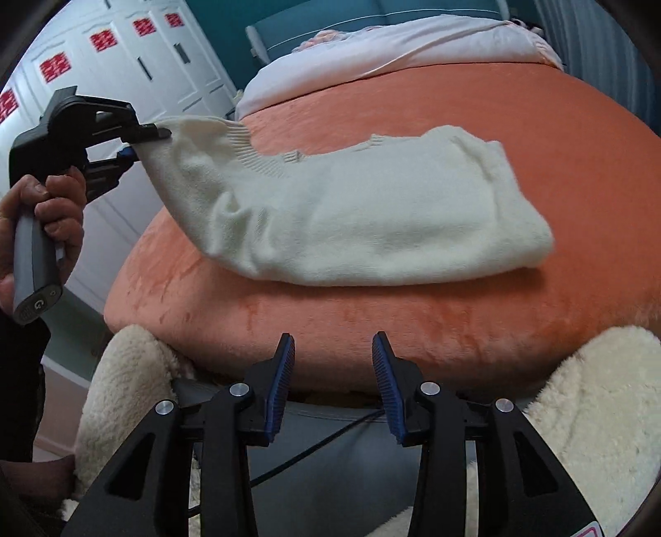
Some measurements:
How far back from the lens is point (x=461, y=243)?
About 20.1 centimetres
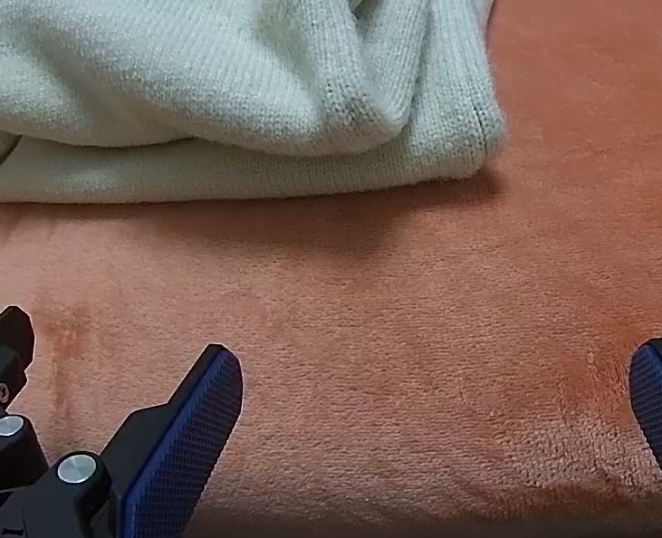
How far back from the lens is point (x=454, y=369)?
About 15.2 centimetres
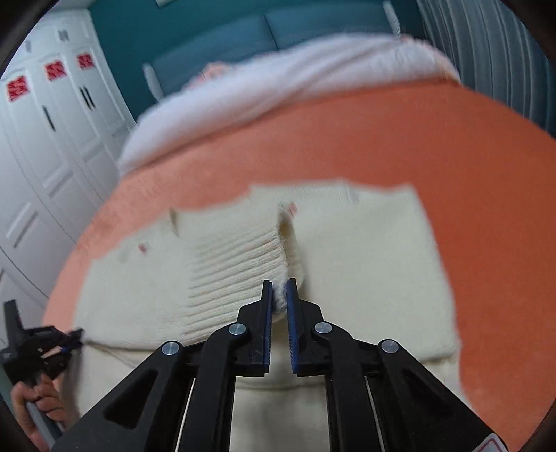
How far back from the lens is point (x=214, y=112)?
About 63.4 centimetres
